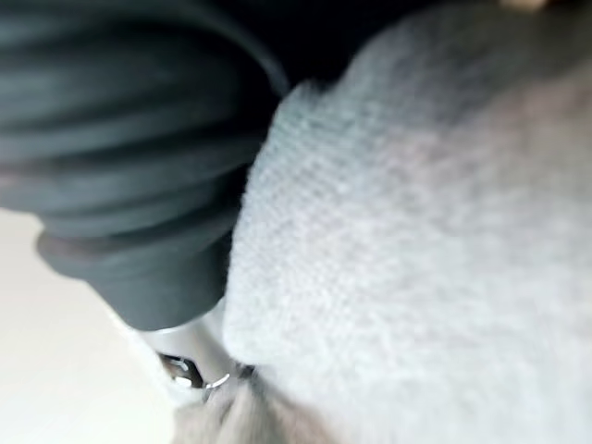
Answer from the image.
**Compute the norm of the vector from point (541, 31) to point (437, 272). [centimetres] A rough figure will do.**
Estimated: 7 centimetres.

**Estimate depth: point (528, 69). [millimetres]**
About 70 millimetres.

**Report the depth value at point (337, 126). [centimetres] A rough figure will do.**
Point (337, 126) sits about 8 centimetres away.

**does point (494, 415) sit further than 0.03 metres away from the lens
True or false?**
True

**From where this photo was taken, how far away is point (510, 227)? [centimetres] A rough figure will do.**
About 7 centimetres from the camera.

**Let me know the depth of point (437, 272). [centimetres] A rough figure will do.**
I'd say 7 centimetres.

